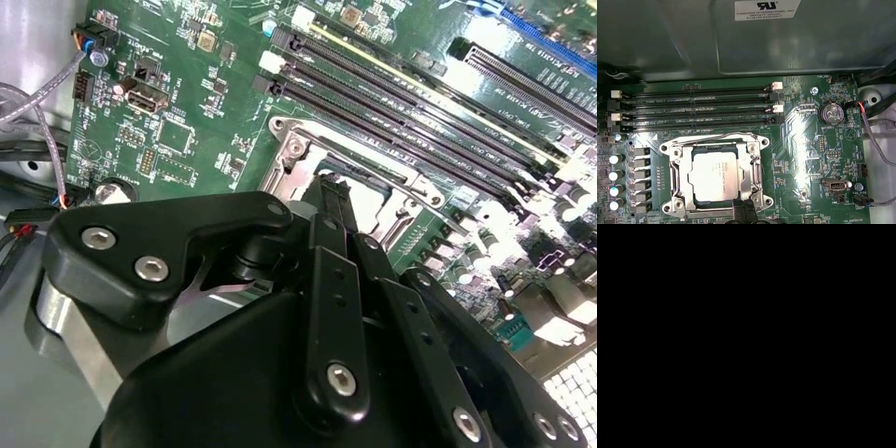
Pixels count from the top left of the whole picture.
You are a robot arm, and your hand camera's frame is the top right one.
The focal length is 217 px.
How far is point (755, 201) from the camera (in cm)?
19.5
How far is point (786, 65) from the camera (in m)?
0.189
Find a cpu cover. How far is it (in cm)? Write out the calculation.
Pixel: (682, 180)
Edges: (670, 179), (761, 172)
Apparent span = √((761 - 670)² + (179 - 172)²) = 91 px
Real span ≈ 8.2 cm
Distance from the camera = focal length × real span / apparent span = 217 × 8.2 / 91 = 19.6 cm
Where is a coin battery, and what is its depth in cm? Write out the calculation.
Pixel: (831, 113)
Edges: (817, 113), (844, 113)
Apparent span = 844 - 817 = 27 px
Real span ≈ 2.4 cm
Distance from the camera = focal length × real span / apparent span = 217 × 2.4 / 27 = 19.3 cm
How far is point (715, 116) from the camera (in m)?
0.204
